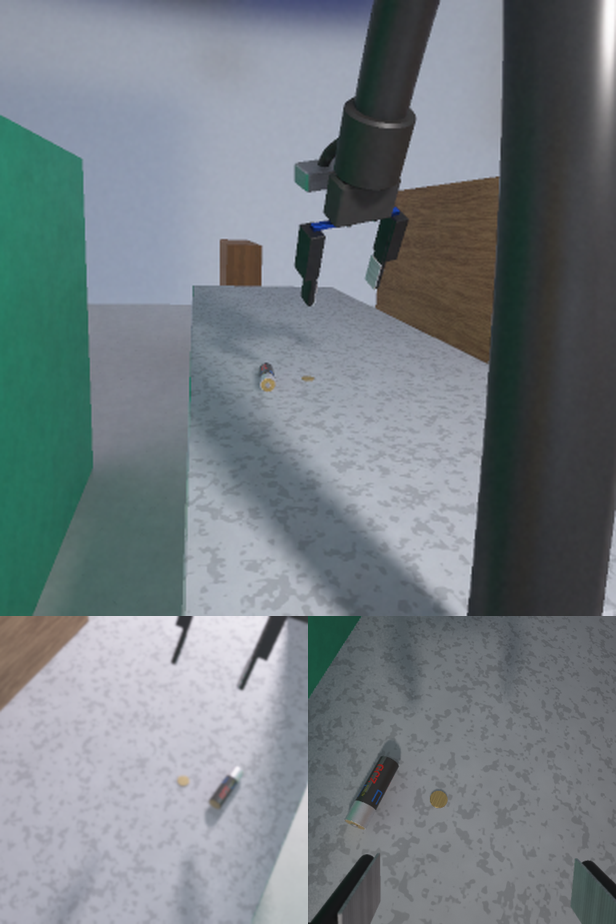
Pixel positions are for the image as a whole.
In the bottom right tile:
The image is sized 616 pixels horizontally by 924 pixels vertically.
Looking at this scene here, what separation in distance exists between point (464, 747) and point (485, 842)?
0.11 m

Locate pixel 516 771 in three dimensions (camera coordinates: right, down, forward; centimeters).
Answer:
(6.3, 0.1, 32.1)

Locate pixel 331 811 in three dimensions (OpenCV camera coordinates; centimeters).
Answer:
(-12.3, 3.9, 25.5)

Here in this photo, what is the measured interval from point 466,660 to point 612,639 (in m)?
0.28

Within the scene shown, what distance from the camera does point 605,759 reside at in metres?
0.36

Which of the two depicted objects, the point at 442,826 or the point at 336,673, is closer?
the point at 442,826

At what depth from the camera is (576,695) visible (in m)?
0.40

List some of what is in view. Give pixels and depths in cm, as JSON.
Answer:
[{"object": "battery", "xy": [371, 793], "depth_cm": 25.0}, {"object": "coin", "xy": [438, 799], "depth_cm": 28.2}]

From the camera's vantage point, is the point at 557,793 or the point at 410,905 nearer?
the point at 410,905

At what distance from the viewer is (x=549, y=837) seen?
29.6 cm

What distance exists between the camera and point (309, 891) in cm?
22.5

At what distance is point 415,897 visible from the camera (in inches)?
9.55

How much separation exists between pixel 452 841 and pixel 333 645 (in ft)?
3.44

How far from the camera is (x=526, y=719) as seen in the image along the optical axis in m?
0.36

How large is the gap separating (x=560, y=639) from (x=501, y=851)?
1.166ft

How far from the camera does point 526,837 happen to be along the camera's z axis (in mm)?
291

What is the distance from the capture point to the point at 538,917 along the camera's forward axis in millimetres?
260
